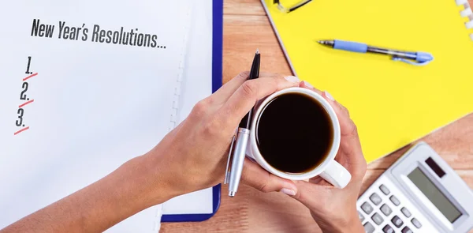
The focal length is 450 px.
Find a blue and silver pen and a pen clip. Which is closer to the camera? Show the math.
Blue and silver pen: pixel (371, 49), depth ~ 56.4 cm
Pen clip: pixel (229, 159), depth ~ 42.8 cm
Compare the depths: 42.8 < 56.4
Closer: pen clip
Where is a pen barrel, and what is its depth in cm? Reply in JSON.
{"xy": [238, 159], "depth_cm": 40.8}
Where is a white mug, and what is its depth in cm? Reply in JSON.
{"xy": [328, 162], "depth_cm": 39.9}
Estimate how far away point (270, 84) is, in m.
0.425
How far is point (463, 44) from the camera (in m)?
0.590
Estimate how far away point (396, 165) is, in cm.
56.5
